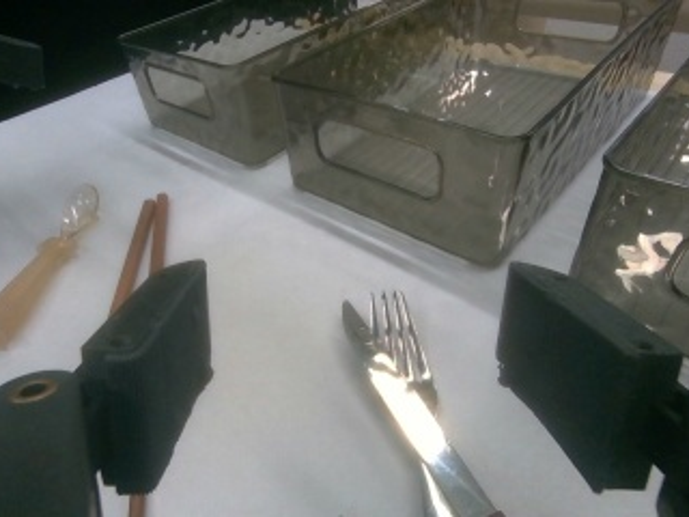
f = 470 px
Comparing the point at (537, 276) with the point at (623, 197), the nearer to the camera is the point at (537, 276).
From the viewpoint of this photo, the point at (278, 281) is twenty-six centimetres away.
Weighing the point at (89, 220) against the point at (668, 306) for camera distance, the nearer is the point at (668, 306).
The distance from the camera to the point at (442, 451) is eighteen centimetres.
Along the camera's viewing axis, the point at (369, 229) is twenty-eight centimetres out.
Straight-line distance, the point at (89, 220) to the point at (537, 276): thirty centimetres.
